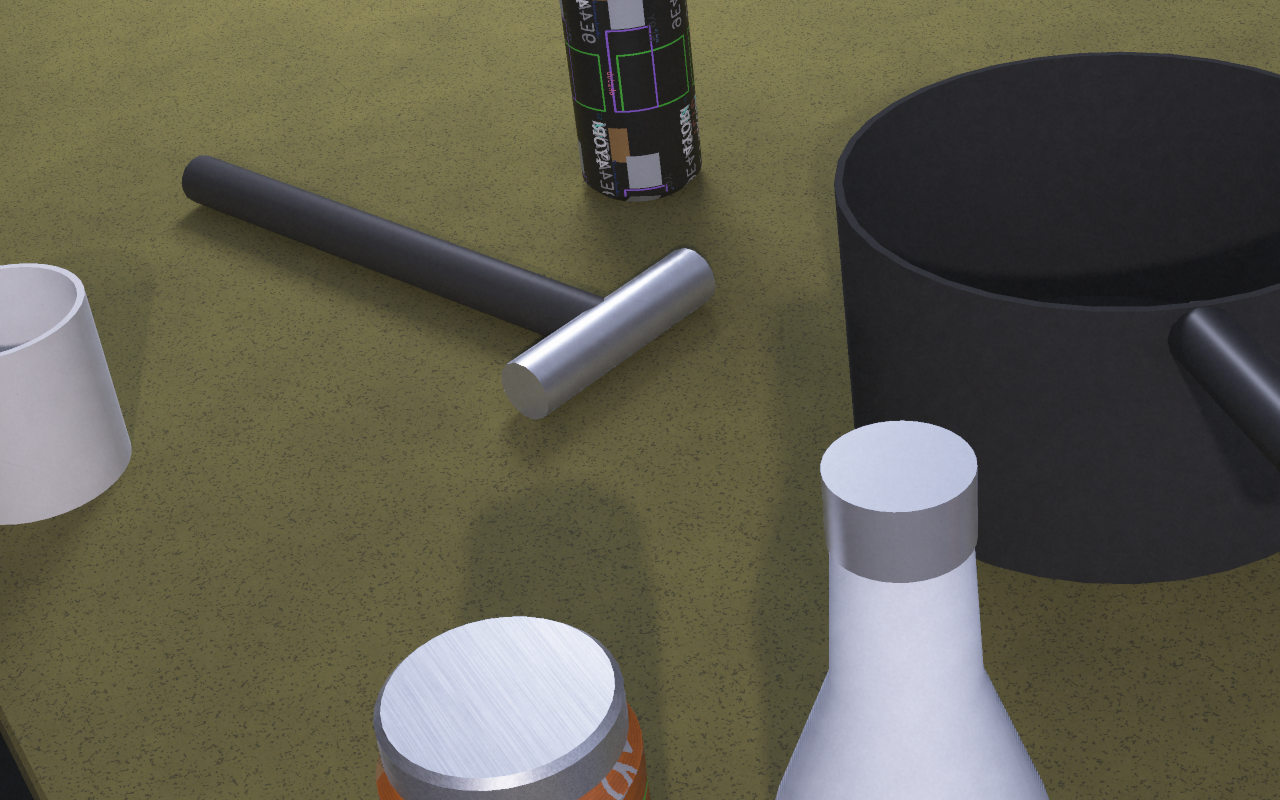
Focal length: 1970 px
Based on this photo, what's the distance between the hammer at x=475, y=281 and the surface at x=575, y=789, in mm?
Approximately 455 mm
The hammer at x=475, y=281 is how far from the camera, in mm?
Approximately 881 mm
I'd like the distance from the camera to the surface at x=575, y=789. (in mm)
Approximately 453 mm
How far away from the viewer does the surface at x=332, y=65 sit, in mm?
Approximately 1153 mm
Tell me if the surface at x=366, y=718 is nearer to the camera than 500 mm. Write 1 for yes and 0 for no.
0
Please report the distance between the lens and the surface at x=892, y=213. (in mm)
Approximately 790 mm
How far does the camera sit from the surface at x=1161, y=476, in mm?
Approximately 668 mm
